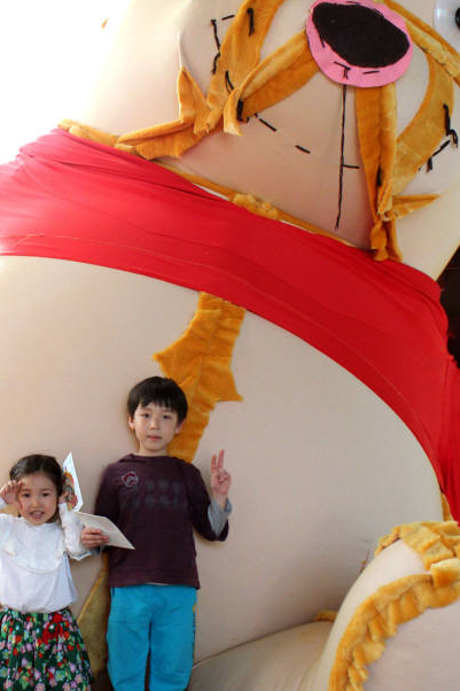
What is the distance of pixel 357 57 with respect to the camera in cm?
235

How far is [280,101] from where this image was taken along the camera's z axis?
93.1 inches

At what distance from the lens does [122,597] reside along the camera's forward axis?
2.07 meters

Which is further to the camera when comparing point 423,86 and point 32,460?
point 423,86

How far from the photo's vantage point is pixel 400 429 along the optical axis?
7.71 feet

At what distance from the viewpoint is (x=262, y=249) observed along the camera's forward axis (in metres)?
2.29

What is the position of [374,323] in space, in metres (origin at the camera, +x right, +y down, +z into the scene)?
(0.31, -0.05, 2.38)

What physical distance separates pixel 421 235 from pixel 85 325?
885mm

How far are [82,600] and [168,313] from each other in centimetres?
59

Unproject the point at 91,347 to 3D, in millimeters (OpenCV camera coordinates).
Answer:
(-274, 3, 2145)

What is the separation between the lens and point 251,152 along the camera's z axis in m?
2.40

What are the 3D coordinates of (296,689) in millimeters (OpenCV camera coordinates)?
(122, 626, 1971)

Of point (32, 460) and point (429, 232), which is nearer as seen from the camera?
point (32, 460)

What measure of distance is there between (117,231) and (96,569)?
69cm

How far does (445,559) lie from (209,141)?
1.09m

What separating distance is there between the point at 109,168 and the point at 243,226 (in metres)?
0.33

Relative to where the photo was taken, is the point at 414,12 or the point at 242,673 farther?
the point at 414,12

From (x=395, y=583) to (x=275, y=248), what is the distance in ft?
2.68

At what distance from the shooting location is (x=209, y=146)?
2.41 metres

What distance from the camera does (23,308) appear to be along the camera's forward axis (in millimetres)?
2162

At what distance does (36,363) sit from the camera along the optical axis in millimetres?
2119
